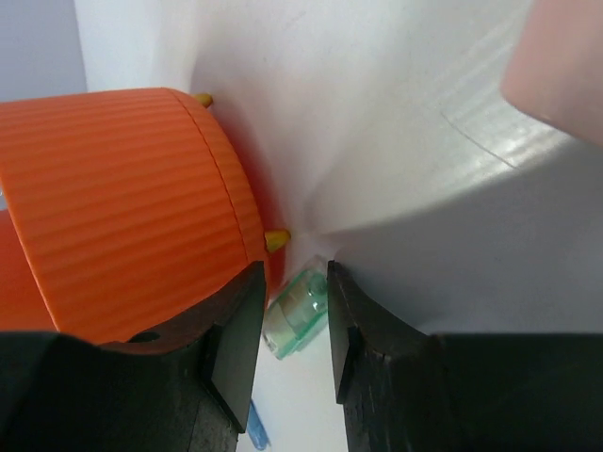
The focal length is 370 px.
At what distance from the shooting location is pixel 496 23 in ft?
0.236

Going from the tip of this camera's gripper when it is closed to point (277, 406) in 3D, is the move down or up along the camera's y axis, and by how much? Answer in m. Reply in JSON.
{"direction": "down", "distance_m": 0.120}

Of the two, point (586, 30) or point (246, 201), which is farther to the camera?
point (246, 201)

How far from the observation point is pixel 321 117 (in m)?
0.127

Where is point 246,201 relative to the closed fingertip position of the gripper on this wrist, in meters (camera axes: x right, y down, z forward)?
(-0.021, -0.028, 0.006)

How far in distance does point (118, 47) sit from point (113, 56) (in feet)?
0.118

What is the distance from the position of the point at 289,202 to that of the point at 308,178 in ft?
0.071

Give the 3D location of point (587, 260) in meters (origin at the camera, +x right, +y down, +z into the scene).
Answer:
(0.054, 0.007, 0.071)

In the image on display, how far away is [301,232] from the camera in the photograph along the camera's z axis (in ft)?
0.536

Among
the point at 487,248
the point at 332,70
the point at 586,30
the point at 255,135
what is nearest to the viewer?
the point at 586,30

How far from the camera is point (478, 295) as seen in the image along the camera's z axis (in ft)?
0.312

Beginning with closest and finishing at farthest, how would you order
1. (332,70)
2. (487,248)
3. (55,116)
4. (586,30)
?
(586,30)
(487,248)
(332,70)
(55,116)

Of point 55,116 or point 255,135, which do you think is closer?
point 55,116

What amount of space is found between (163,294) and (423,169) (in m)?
0.101

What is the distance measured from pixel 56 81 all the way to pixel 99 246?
1.993ft

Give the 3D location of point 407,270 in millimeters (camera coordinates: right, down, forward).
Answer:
(30, 15, 115)

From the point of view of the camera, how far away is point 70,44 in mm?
526

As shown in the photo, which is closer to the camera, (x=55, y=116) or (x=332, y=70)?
(x=332, y=70)

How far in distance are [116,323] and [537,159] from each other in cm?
13.5

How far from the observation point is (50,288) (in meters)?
0.116

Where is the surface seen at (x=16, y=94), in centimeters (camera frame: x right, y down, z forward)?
(-45.4, -20.0, 56.7)

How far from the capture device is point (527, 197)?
0.077m

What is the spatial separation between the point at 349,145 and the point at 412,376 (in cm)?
9.4

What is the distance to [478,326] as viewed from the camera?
9.8cm

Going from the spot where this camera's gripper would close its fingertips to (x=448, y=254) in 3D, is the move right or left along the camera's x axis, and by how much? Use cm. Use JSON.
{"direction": "right", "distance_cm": 4.3}

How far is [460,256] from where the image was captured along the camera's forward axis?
9.6 cm

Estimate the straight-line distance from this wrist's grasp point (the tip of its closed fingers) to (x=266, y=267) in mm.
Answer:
19
